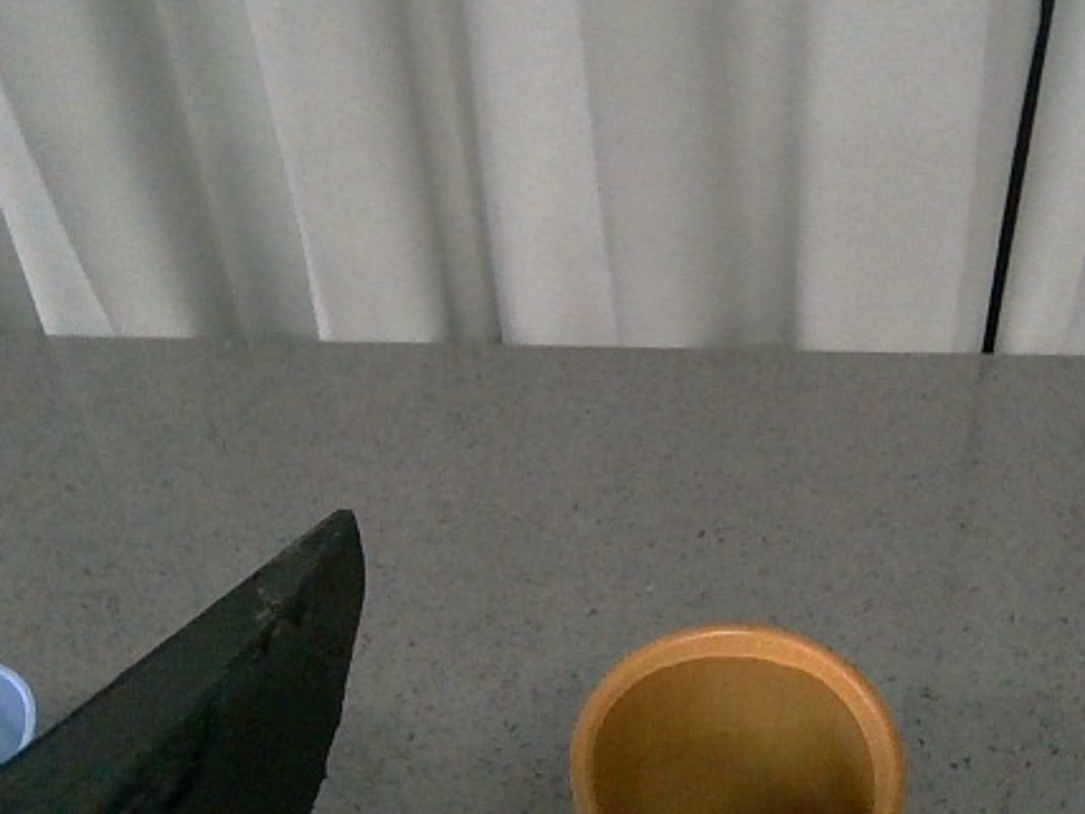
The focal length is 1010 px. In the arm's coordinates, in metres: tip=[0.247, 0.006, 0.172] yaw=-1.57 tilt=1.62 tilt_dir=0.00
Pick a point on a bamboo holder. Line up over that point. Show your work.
Bamboo holder: at (738, 772)
Going straight down, the gripper lands: below the picture
Error right in the picture: about 0.005 m
Error up in the picture: about 0.127 m
Picture right, in the arm's axes = (cos(yaw), sin(yaw)) = (cos(-1.57), sin(-1.57)) = (0.001, -1.000)
Picture up, in the arm's axes = (-sin(yaw), cos(yaw)) = (1.000, 0.001)
Move = error right * picture right + error up * picture up = 0.005 * (0.001, -1.000) + 0.127 * (1.000, 0.001) = (0.127, -0.005) m
Goal = tip + move = (0.247, 0.006) + (0.127, -0.005) = (0.374, 0.001) m
Distance to move = sqrt(0.127^2 + (-0.005)^2) = 0.127 m
Lined up to begin with (within 0.02 m)? 0.127 >= 0.02, so no
